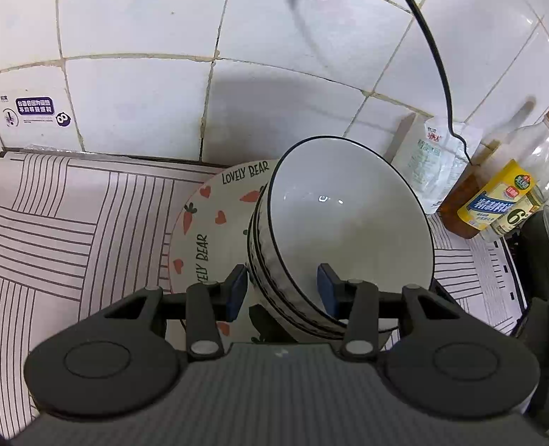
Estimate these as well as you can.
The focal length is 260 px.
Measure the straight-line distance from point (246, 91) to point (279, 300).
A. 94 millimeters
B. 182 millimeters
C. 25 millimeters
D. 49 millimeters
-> B
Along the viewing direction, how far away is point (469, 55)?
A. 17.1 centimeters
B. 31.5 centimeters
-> A
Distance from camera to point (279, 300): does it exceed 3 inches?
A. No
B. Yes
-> B
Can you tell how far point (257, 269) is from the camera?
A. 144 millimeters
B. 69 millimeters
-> A
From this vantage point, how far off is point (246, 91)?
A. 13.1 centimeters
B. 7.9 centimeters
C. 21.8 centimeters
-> C
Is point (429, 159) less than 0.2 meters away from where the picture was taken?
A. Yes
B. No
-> B
